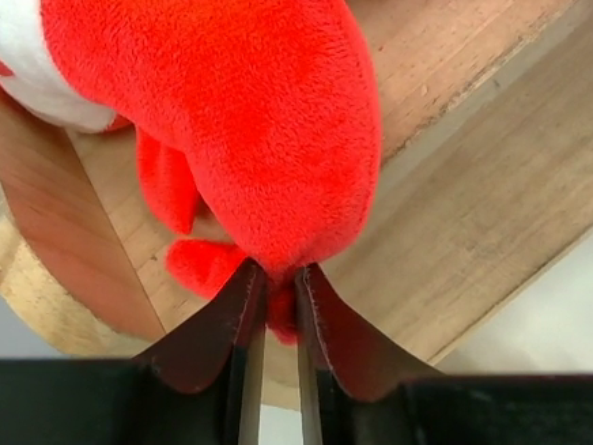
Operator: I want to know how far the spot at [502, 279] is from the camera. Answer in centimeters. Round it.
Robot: around 34 cm
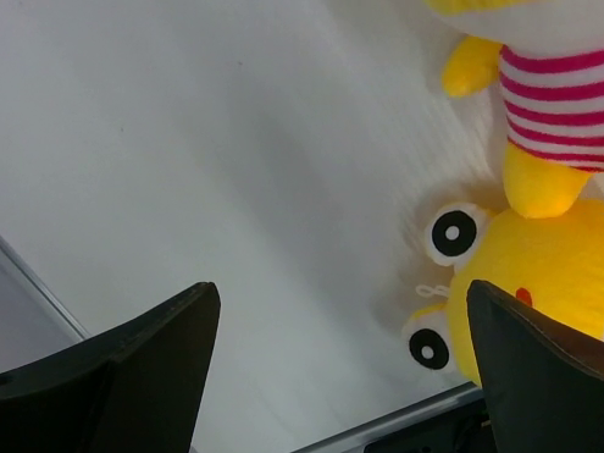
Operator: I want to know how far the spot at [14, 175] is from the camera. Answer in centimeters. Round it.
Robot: around 33 cm
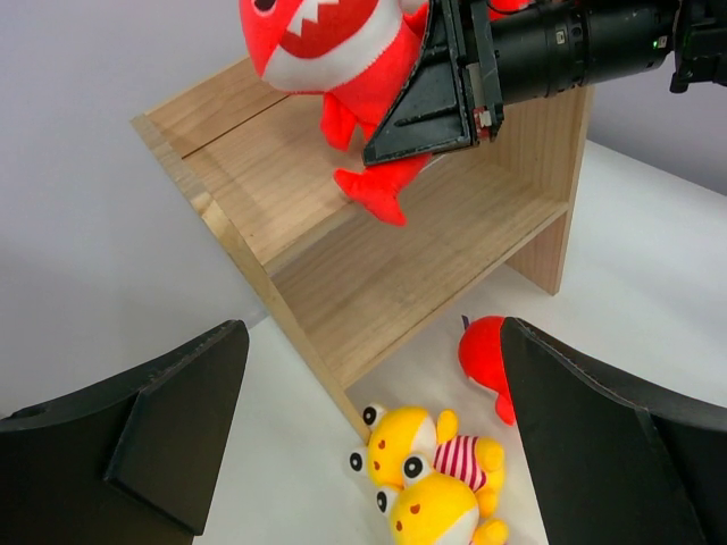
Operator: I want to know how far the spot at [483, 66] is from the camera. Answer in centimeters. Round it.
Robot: around 28 cm
